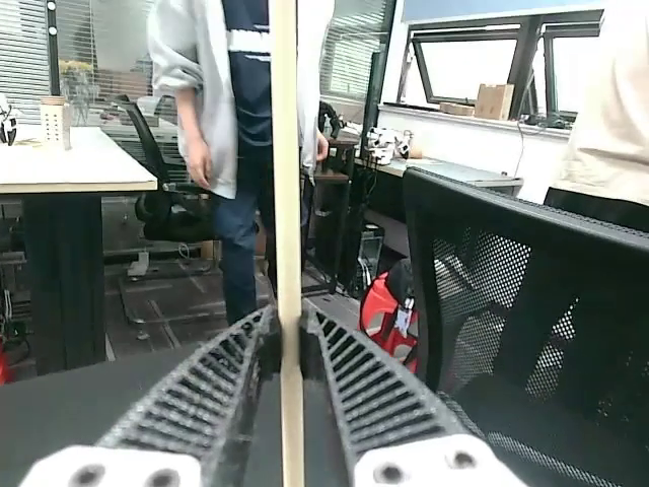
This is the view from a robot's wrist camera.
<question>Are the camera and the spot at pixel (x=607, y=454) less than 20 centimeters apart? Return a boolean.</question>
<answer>False</answer>
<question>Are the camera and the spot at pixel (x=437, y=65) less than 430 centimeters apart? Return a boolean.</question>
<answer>True</answer>
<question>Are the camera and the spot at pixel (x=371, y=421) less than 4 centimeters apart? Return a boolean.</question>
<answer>False</answer>
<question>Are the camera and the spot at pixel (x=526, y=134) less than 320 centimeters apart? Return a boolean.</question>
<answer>True</answer>
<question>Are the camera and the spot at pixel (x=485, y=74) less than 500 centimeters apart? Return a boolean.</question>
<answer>True</answer>
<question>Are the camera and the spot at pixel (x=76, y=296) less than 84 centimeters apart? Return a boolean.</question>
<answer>False</answer>
